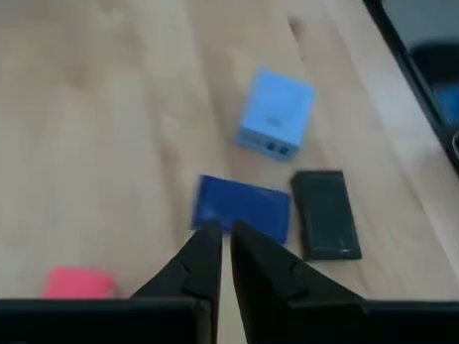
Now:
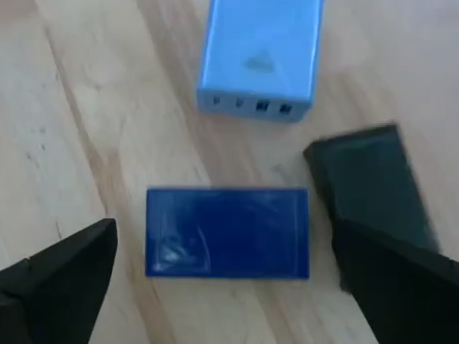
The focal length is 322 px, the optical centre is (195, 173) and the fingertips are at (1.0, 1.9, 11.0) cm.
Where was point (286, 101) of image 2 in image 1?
[285, 144]
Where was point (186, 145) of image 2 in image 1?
[221, 158]
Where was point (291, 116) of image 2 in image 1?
[286, 155]
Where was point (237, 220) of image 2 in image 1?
[249, 201]
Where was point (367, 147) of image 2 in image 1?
[325, 180]
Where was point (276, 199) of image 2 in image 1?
[272, 195]
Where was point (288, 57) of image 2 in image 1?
[290, 122]
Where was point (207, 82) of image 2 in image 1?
[245, 124]
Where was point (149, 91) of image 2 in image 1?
[204, 125]
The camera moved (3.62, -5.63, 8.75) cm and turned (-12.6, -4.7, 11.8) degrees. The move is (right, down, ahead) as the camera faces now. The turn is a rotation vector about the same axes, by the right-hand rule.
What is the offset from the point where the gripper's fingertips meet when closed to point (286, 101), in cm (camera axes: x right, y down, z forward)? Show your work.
Same point in image 1: (285, 144)
Lens distortion: small
Without the rotation = (285, 144) rotated by (12.6, 4.7, -11.8) degrees = (304, 46)
Parallax in y = 46 − 101 = -55 px
Pixels from centre = 46 − 173 = -127 px
Depth = (focal length × move down − pixels from centre × move ahead) / parallax = (322 × (-5.63) − (-127) × 8.75) / (-55) = (-1812.86 − (-1111.25)) / (-55) = -701.61 / (-55) = 12.8 cm
Right of the camera = (x − centre x) × depth / focal length = (286 − 195) × 12.8 / 322 = 3.6 cm
Down from the camera = (y − centre y) × depth / focal length = (101 − 173) × 12.8 / 322 = -2.9 cm
From the fingertips = (right, down, depth) − fingertips = (3.6, -2.9, 12.8) − (1.0, 1.9, 11.0) = (2.6, -4.8, 1.8) cm
Is that point where the fingertips would close? no
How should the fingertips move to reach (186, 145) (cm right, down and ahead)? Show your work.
Same point in image 1: (221, 158)
Lens distortion: small
Without the rotation = (221, 158) rotated by (12.6, 4.7, -11.8) degrees = (238, 77)
Parallax in y = 77 − 145 = -68 px
Pixels from centre = 77 − 173 = -96 px
Depth = (focal length × move down − pixels from centre × move ahead) / parallax = (322 × (-5.63) − (-96) × 8.75) / (-68) = (-1812.86 − (-840)) / (-68) = -972.86 / (-68) = 14.3 cm
Right of the camera = (x − centre x) × depth / focal length = (186 − 195) × 14.3 / 322 = -0.4 cm
Down from the camera = (y − centre y) × depth / focal length = (145 − 173) × 14.3 / 322 = -1.2 cm
From the fingertips = (right, down, depth) − fingertips = (-0.4, -1.2, 14.3) − (1.0, 1.9, 11.0) = (-1.4, -3.1, 3.3) cm
Is that point where the fingertips would close? no
